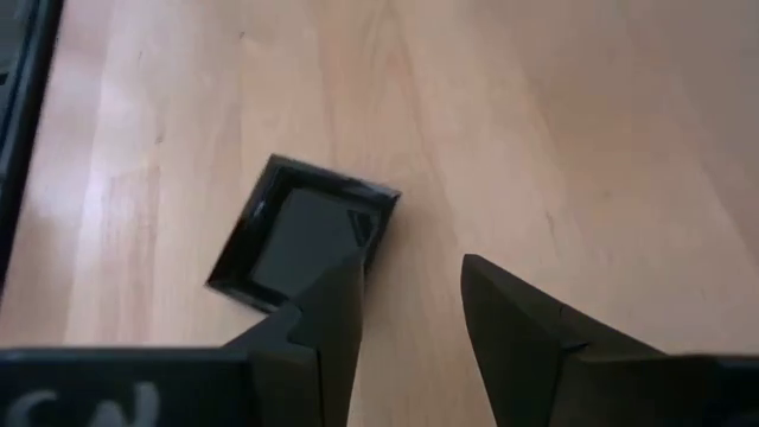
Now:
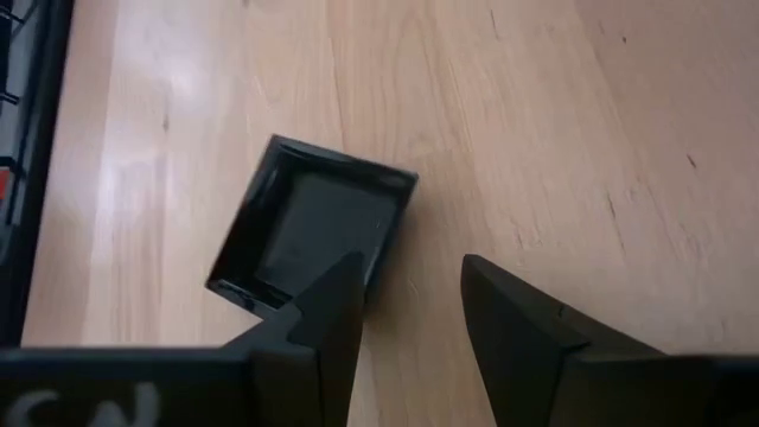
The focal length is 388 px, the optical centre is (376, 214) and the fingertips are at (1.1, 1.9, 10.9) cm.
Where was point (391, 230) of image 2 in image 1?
[378, 236]
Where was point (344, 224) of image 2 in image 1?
[334, 232]
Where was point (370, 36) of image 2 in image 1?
[357, 74]
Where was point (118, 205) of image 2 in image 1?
[106, 210]
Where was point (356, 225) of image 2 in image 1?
[345, 233]
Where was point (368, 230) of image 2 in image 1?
[356, 237]
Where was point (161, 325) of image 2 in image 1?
[153, 324]
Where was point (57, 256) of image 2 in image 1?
[37, 258]
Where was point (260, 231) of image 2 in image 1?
[258, 237]
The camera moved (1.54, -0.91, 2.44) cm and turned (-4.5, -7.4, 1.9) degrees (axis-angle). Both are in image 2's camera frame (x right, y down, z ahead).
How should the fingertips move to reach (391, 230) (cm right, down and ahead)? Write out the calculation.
Match in image 1: (378, 236)
Lens distortion: small
With the camera's turn undone = (378, 236) rotated by (4.5, 7.4, -1.9) degrees = (429, 205)
Disparity in x = 429 − 391 = 38 px
Pixels from centre = 429 − 376 = 53 px
Depth = (focal length × move right − pixels from centre × move ahead) ÷ disparity = (388 × 1.54 − 53 × 2.44) ÷ 38 = (597.52 − 129.32) ÷ 38 = 468.2 ÷ 38 = 12.3 cm
Right of the camera = (x − centre x) × depth ÷ focal length = (391 − 376) × 12.3 ÷ 388 = 0.5 cm
Down from the camera = (y − centre y) × depth ÷ focal length = (230 − 214) × 12.3 ÷ 388 = 0.5 cm
From the fingertips = (right, down, depth) − fingertips = (0.5, 0.5, 12.3) − (1.1, 1.9, 10.9) = (-0.6, -1.4, 1.4) cm
Between the fingers? no
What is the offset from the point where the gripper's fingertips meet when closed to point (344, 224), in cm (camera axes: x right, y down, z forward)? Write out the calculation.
Match in image 1: (334, 232)
Lens distortion: small
With the camera's turn undone = (334, 232) rotated by (4.5, 7.4, -1.9) degrees = (384, 202)
Disparity in x = 384 − 344 = 40 px
Pixels from centre = 384 − 376 = 8 px
Depth = (focal length × move right − pixels from centre × move ahead) ÷ disparity = (388 × 1.54 − 8 × 2.44) ÷ 40 = (597.52 − 19.52) ÷ 40 = 578 ÷ 40 = 14.4 cm
Right of the camera = (x − centre x) × depth ÷ focal length = (344 − 376) × 14.4 ÷ 388 = -1.2 cm
Down from the camera = (y − centre y) × depth ÷ focal length = (224 − 214) × 14.4 ÷ 388 = 0.4 cm
From the fingertips = (right, down, depth) − fingertips = (-1.2, 0.4, 14.4) − (1.1, 1.9, 10.9) = (-2.3, -1.5, 3.5) cm
Between the fingers? no
